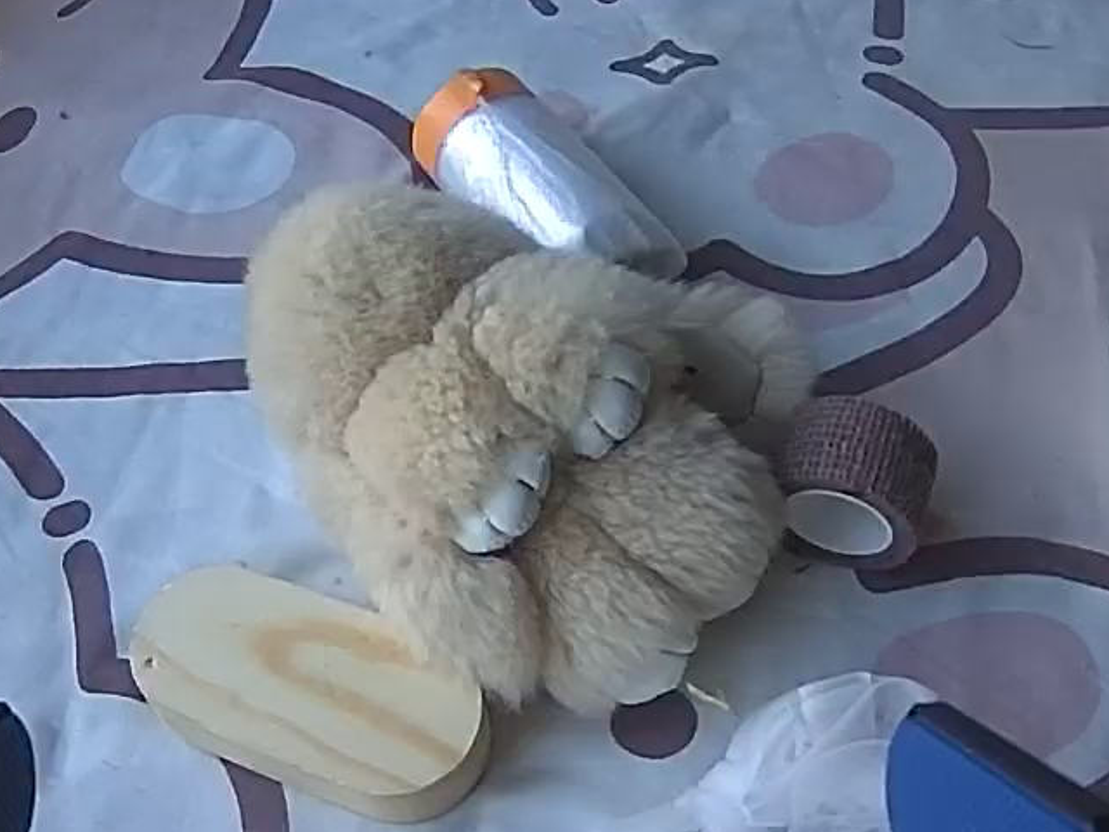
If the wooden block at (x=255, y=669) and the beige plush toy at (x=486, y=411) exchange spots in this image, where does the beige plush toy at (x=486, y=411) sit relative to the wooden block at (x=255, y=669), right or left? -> Left.
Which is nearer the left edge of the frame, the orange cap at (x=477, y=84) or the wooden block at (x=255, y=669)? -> The wooden block.
